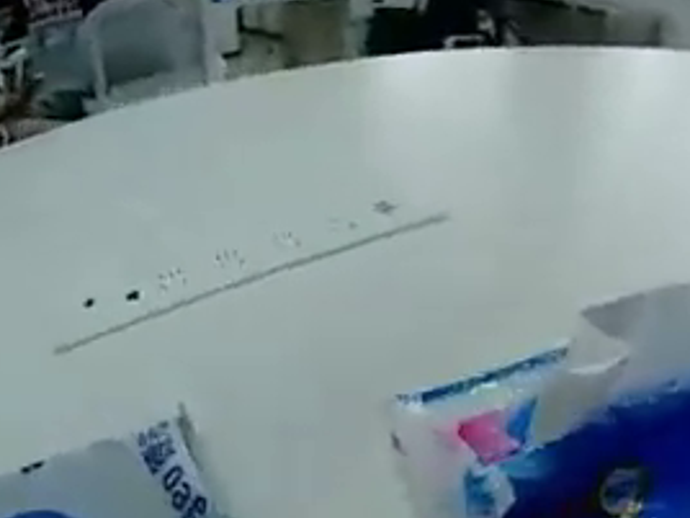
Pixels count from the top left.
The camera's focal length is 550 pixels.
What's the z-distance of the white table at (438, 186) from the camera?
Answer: ~45.3 centimetres
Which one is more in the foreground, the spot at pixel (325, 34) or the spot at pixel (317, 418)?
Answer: the spot at pixel (317, 418)
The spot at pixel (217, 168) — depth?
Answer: ~52.3 centimetres
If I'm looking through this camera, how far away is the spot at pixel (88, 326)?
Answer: ~32.2 centimetres
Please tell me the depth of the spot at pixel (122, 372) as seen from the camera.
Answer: ~28.4 centimetres
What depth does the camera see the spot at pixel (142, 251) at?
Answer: ~39.6 centimetres
